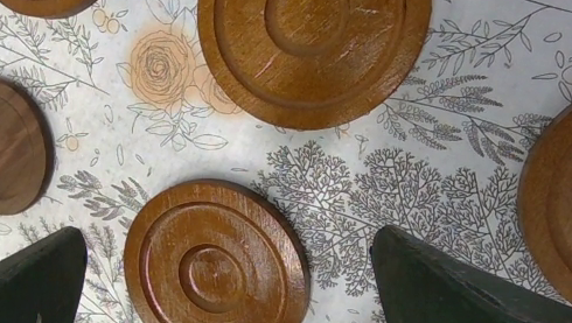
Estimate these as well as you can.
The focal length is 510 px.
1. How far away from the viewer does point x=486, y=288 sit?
Looks like 98 mm.
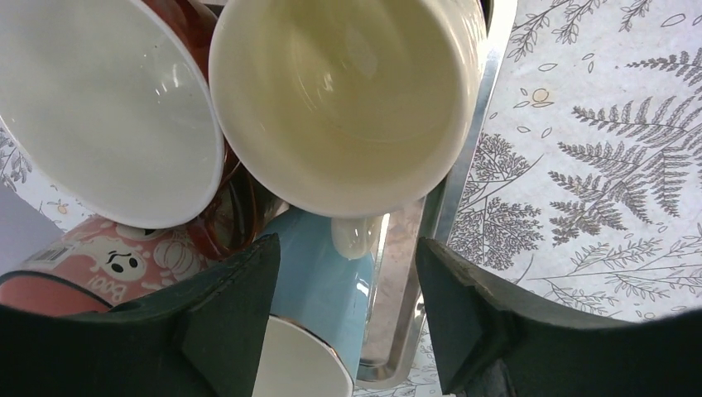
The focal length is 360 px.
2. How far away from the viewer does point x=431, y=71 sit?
Looks like 178 mm.
